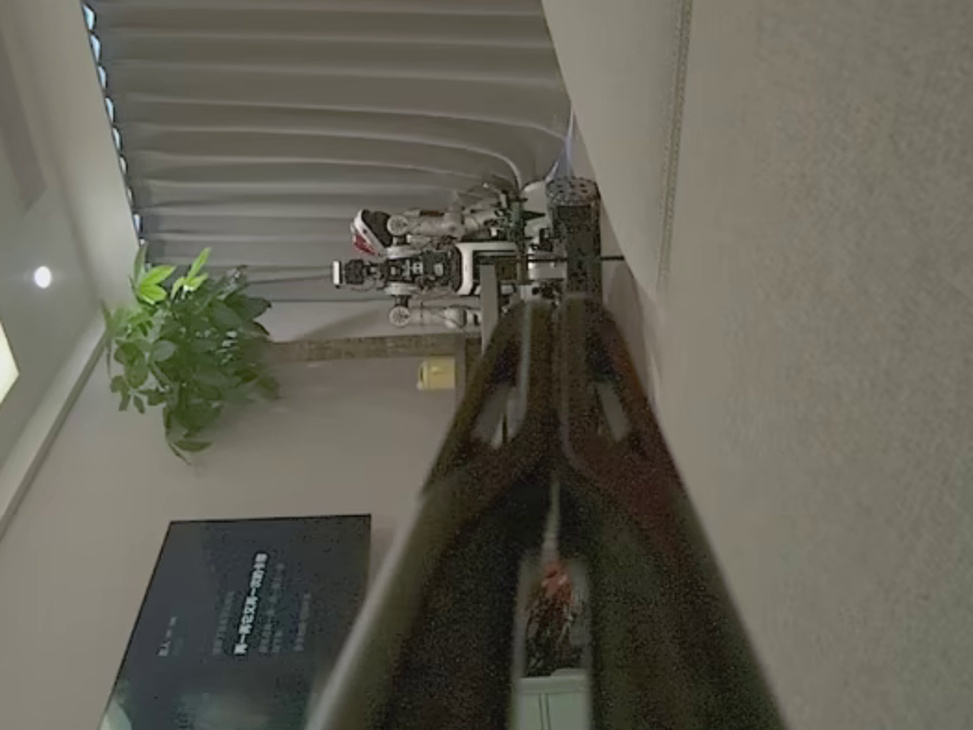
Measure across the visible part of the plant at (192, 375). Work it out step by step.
Real size ≈ 72.1 cm
Opposite edges: (181, 274), (200, 449)
Apparent size = √((200 − 181)² + (449 − 274)²) = 176 px
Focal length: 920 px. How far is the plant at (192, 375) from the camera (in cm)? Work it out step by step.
Depth = focal length × real size ÷ apparent size = 920 × 72.1 ÷ 176 = 376.9 cm
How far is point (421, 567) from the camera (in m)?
0.069
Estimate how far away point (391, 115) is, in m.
4.122
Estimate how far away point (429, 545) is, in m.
0.071
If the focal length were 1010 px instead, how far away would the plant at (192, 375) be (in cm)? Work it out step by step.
Depth = focal length × real size ÷ apparent size = 1010 × 72.1 ÷ 176 = 413.8 cm
